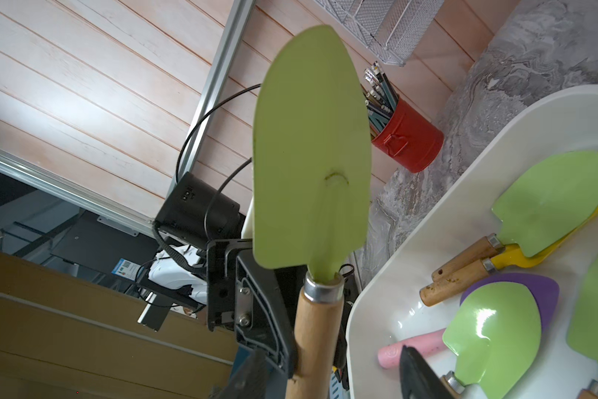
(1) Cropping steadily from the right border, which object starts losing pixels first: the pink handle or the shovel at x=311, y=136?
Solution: the pink handle
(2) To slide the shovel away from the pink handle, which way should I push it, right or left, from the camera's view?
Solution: left
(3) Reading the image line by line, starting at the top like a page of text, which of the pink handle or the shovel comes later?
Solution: the pink handle
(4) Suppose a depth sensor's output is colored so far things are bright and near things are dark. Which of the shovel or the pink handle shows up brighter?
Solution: the pink handle
